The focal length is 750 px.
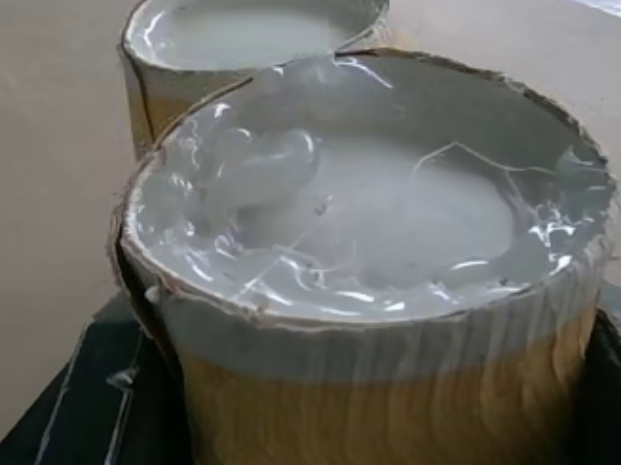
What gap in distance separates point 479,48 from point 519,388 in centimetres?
25.1

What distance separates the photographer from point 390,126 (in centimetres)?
9.0

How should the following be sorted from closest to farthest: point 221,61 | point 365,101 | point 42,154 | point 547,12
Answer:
point 365,101 < point 221,61 < point 42,154 < point 547,12

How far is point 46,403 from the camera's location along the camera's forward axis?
69 millimetres

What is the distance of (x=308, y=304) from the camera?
0.065 meters

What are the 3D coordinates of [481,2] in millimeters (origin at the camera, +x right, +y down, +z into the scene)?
(76, -103, 334)

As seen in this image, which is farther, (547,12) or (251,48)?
(547,12)

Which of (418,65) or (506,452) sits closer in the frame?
(506,452)

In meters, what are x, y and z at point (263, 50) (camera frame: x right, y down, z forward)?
(-0.009, -0.034, 0.138)

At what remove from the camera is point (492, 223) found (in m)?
0.076

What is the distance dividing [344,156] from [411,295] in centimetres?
2.6

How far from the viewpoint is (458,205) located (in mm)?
79

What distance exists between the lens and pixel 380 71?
94 mm

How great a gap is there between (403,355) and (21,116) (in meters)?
0.250

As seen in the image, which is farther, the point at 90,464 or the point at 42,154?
the point at 42,154

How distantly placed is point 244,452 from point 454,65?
0.175 ft

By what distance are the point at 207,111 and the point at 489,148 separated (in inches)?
1.28

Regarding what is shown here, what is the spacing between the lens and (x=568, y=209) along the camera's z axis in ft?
0.243

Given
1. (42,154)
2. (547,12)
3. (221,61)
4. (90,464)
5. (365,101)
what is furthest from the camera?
(547,12)

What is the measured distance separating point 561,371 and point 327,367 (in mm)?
24

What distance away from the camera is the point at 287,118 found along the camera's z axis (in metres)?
0.089

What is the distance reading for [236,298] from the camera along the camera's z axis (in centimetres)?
6.6

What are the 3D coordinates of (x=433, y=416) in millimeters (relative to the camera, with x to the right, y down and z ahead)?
(11, 16, 66)
